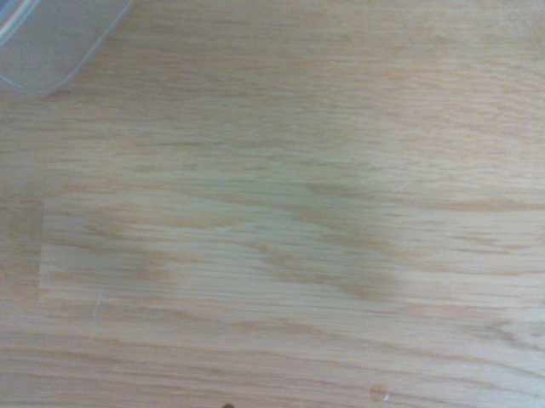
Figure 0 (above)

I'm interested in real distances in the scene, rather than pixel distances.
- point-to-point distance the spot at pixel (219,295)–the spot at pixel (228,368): 3.0 cm
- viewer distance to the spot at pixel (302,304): 21.8 cm
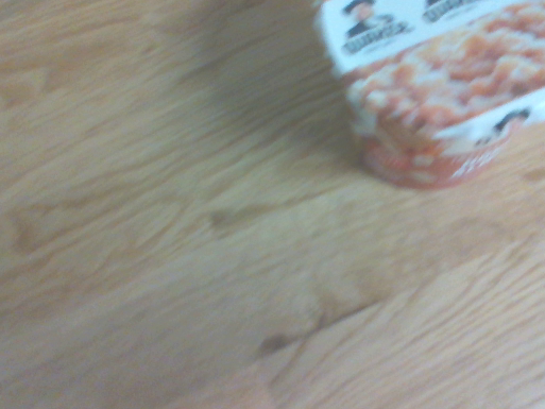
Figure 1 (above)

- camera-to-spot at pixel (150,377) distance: 26.1 cm
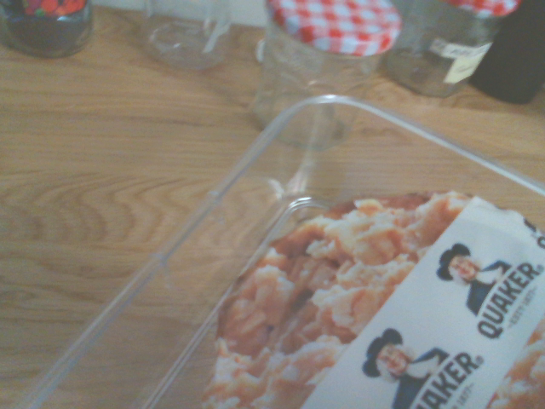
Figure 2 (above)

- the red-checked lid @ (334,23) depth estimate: 30.0 cm
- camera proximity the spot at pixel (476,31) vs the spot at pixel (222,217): The spot at pixel (222,217)
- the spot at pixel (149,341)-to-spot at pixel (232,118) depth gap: 11.9 cm
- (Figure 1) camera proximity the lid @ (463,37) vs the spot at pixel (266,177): The lid @ (463,37)
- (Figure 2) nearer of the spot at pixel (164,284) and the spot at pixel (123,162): The spot at pixel (164,284)
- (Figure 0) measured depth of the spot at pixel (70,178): 22.0 cm
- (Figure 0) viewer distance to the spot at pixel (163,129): 22.0 cm
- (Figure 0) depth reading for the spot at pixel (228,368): 21.8 cm
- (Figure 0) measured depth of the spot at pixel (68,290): 21.9 cm
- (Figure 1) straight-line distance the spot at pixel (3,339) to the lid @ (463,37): 21.5 cm
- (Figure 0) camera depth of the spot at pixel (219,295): 21.9 cm
